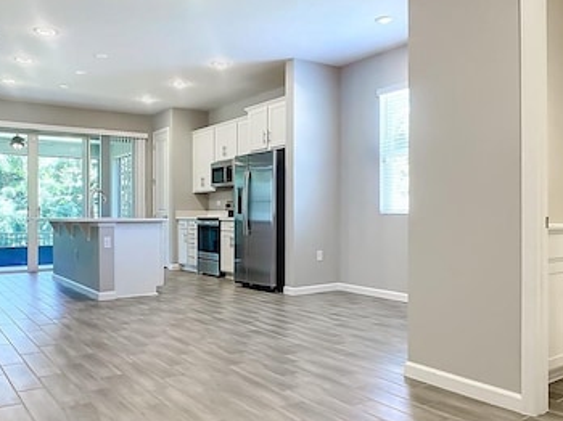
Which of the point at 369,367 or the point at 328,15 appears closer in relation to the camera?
the point at 369,367

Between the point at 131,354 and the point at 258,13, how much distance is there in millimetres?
3216

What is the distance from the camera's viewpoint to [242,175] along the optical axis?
23.3ft

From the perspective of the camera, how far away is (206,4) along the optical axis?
15.1 feet

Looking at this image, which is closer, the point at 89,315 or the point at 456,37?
the point at 456,37

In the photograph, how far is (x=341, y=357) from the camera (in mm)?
3448

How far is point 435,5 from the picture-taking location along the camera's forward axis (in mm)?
2963

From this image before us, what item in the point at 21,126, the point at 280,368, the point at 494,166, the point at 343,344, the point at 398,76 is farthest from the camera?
the point at 21,126

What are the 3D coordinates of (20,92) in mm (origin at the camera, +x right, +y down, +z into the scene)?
(-4000, -1799, 7930)

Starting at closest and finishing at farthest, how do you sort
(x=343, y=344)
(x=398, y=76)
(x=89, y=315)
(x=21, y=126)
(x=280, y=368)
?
(x=280, y=368) < (x=343, y=344) < (x=89, y=315) < (x=398, y=76) < (x=21, y=126)

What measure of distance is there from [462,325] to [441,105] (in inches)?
47.5

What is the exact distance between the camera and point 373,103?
6140 millimetres

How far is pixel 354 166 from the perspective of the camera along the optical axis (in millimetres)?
6395

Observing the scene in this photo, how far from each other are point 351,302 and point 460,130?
10.4 feet

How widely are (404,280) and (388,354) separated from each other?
2267 mm

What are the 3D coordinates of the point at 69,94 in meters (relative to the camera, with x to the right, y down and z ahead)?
(-3.28, -1.80, 8.05)

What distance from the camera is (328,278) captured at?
6.53 m

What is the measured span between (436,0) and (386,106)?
306cm

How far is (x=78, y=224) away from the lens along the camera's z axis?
6.15 metres

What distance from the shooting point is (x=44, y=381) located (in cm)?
289

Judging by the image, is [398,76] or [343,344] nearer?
[343,344]

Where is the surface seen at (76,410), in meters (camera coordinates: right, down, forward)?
(-1.00, 0.97, 2.46)

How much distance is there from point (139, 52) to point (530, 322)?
5086mm
